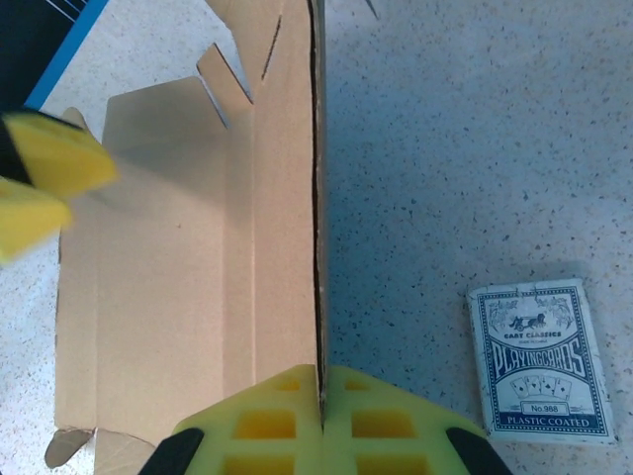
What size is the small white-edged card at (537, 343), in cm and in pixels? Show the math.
True size ≈ 8.8 cm
Edge pixels: (530, 283), (551, 441)
Apparent size = √((551 - 530)² + (441 - 283)²) = 159 px
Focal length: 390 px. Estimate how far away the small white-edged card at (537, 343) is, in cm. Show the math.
Depth = focal length · true size / apparent size = 390 · 8.8 / 159 = 21.6 cm
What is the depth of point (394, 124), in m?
0.33
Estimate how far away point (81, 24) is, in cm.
61.9
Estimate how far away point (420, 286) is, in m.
0.28
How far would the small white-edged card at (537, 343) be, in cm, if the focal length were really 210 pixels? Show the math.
Depth = focal length · true size / apparent size = 210 · 8.8 / 159 = 11.6 cm
